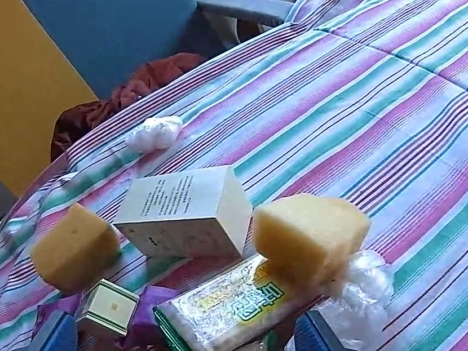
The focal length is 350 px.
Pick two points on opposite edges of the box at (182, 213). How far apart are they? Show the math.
Real size ≈ 6.8 cm
Endpoints: (182, 172), (182, 256)
Size in pixels = 256 - 172 = 84 px
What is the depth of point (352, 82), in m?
0.32
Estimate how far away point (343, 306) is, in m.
0.16
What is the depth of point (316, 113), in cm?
31.9
